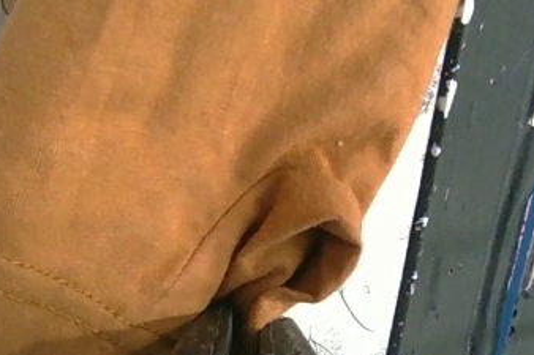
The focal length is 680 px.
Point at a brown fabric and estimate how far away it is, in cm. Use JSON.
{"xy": [176, 144], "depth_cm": 11.3}
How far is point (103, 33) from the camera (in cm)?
10.0
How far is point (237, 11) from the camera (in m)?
0.11
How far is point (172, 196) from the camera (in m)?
0.12
